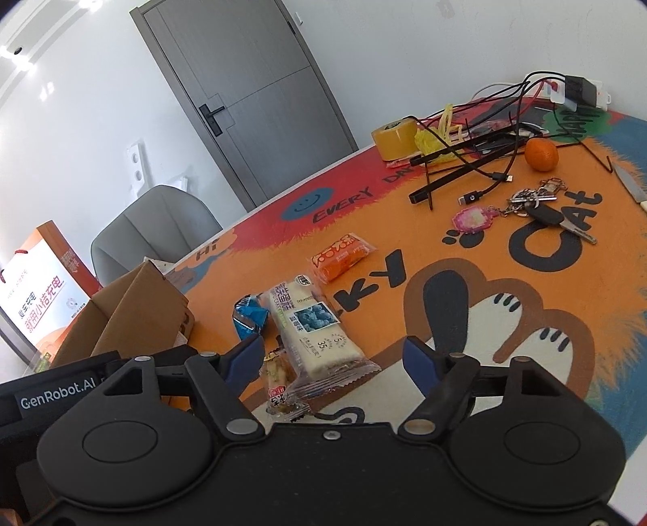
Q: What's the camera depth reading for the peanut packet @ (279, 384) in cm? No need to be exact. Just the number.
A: 19
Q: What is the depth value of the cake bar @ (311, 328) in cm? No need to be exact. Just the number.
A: 21
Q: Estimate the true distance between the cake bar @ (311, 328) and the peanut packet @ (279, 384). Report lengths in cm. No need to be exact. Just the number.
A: 5
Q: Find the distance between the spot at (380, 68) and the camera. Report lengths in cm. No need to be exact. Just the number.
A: 103
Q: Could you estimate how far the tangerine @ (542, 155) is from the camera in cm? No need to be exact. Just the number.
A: 25
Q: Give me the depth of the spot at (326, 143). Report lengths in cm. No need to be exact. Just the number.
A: 190
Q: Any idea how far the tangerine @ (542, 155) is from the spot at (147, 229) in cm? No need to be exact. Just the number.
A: 109
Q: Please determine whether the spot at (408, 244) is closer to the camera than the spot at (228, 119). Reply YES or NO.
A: YES
